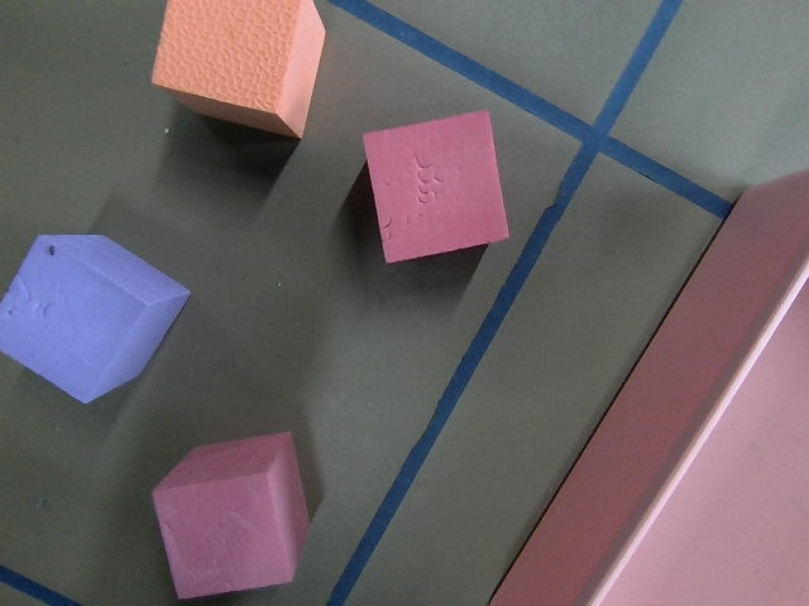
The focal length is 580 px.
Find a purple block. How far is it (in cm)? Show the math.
Pixel: (89, 309)
Edges: (19, 272), (151, 355)
Span in pixels = sqrt((151 - 19)^2 + (355 - 272)^2) = 156 px
Physical span ≈ 7.8 cm
Depth = focal length * physical span / span in pixels = 580 * 7.8 / 156 = 29.0 cm
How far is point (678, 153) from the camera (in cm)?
33.3
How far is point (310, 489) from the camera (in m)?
0.355
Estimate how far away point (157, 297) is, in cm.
30.2
